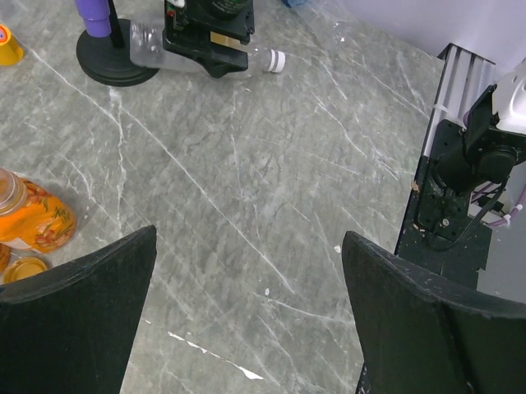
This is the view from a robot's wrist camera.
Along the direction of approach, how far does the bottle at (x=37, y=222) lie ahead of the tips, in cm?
About 9.0 cm
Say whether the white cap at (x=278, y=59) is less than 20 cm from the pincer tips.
No
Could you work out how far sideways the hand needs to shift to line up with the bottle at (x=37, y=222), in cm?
Left: 20.6 cm
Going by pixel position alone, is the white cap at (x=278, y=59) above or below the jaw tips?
Above
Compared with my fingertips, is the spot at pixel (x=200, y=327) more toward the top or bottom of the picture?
Bottom
